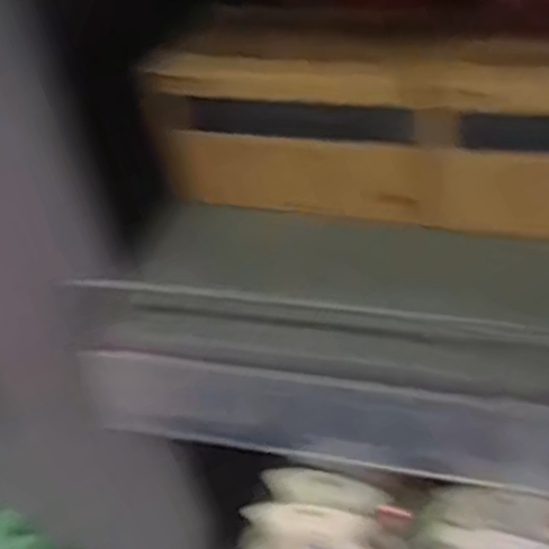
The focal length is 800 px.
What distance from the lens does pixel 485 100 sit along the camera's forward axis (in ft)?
1.192

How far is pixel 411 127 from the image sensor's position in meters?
0.383

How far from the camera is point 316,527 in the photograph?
0.552 m

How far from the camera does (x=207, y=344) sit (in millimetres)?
412

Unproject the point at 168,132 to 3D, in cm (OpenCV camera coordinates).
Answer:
(-5.8, -7.9, 44.9)

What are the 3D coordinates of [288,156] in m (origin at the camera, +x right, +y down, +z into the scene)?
(0.008, -0.063, 0.432)

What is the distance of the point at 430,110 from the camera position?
372mm

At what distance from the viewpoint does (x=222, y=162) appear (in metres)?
0.448

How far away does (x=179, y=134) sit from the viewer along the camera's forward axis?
1.471 ft

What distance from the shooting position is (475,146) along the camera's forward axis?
1.270ft

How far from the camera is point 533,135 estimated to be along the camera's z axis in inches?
14.74

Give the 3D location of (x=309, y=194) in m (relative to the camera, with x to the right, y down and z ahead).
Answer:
(0.020, -0.044, 0.438)
